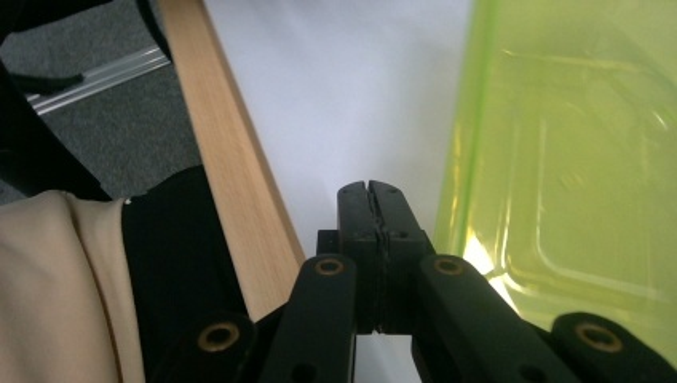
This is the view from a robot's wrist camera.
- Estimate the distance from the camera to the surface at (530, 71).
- About 16.4 centimeters.
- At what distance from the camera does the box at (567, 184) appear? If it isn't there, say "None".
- About 14.5 centimeters.
